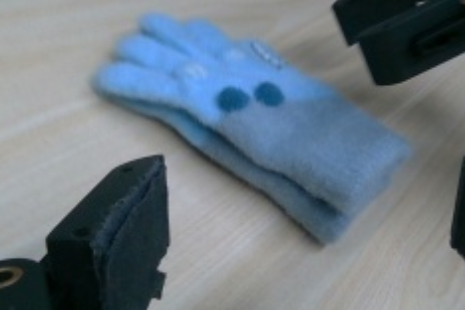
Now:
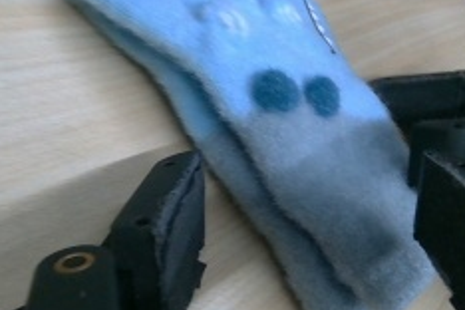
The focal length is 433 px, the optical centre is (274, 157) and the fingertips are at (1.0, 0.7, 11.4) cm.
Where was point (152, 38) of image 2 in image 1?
[152, 98]
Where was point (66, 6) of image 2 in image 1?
[104, 101]
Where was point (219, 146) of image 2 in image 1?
[212, 144]
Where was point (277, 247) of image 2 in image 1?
[271, 193]
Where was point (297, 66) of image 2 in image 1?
[245, 82]
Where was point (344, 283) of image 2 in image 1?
[318, 197]
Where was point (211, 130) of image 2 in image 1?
[204, 136]
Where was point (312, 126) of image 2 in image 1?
[267, 112]
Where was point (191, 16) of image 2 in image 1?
[171, 78]
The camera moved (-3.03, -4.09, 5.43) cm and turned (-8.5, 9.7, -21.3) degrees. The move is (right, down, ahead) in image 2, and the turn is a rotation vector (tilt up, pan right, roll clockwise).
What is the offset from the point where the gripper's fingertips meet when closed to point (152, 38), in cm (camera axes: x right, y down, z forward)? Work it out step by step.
In image 1: (152, 98)
Lens distortion: small
Without the rotation = (152, 98) rotated by (8.5, -9.7, 21.3) degrees = (109, -33)
Shift in y = -33 − 38 = -71 px
Pixels from centre = -33 − 157 = -190 px
Depth = (focal length × move down − pixels from centre × move ahead) / shift = (433 × (-4.09) − (-190) × 5.43) / (-71) = (-1770.97 − (-1031.7)) / (-71) = -739.27 / (-71) = 10.4 cm
Right of the camera = (x − centre x) × depth / focal length = (152 − 274) × 10.4 / 433 = -2.9 cm
Down from the camera = (y − centre y) × depth / focal length = (38 − 157) × 10.4 / 433 = -2.9 cm
From the fingertips = (right, down, depth) − fingertips = (-2.9, -2.9, 10.4) − (1.0, 0.7, 11.4) = (-3.9, -3.6, -1.0) cm
Is that point where the fingertips would close? no
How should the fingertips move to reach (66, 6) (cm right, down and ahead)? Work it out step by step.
In image 1: (104, 101)
Lens distortion: small
Without the rotation = (104, 101) rotated by (8.5, -9.7, 21.3) degrees = (54, -53)
Shift in y = -53 − 6 = -59 px
Pixels from centre = -53 − 157 = -210 px
Depth = (focal length × move down − pixels from centre × move ahead) / shift = (433 × (-4.09) − (-210) × 5.43) / (-59) = (-1770.97 − (-1140.3)) / (-59) = -630.67 / (-59) = 10.7 cm
Right of the camera = (x − centre x) × depth / focal length = (66 − 274) × 10.7 / 433 = -5.1 cm
Down from the camera = (y − centre y) × depth / focal length = (6 − 157) × 10.7 / 433 = -3.7 cm
From the fingertips = (right, down, depth) − fingertips = (-5.1, -3.7, 10.7) − (1.0, 0.7, 11.4) = (-6.1, -4.4, -0.7) cm
Is that point where the fingertips would close? no
